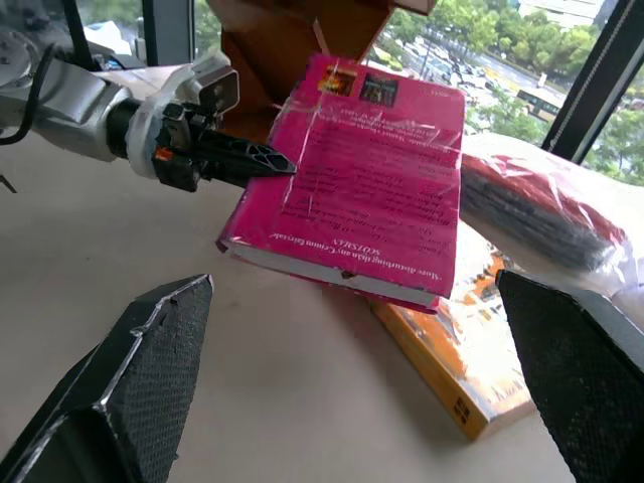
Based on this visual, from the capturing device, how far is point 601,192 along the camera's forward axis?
0.475 m

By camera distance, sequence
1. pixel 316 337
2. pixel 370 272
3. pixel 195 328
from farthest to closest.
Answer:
pixel 316 337
pixel 370 272
pixel 195 328

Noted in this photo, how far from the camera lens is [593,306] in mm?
72

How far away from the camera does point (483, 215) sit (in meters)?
0.494

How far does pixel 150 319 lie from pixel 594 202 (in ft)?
1.671

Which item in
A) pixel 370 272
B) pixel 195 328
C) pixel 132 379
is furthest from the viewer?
pixel 370 272

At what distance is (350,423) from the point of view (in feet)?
0.830

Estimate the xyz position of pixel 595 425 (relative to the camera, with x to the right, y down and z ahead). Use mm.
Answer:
(48, 32, 67)

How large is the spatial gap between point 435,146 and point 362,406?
0.189 m

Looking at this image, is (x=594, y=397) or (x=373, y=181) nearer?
(x=594, y=397)

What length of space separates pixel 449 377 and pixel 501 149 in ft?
1.313

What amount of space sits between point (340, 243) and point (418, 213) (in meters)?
0.055

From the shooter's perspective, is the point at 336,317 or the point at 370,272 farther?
the point at 336,317

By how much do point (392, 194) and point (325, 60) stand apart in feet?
0.510

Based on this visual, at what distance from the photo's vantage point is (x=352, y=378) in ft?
0.919

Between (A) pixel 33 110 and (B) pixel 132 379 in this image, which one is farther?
(A) pixel 33 110

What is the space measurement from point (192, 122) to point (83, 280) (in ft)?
0.513

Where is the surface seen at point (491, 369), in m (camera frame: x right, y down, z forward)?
(0.119, 0.088, 0.268)

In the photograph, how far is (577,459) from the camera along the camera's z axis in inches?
2.81

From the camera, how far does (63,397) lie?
5.8cm

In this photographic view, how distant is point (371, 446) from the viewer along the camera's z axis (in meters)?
0.242

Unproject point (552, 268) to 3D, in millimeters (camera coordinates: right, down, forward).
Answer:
(261, 30, 435)

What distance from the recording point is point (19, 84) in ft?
0.892
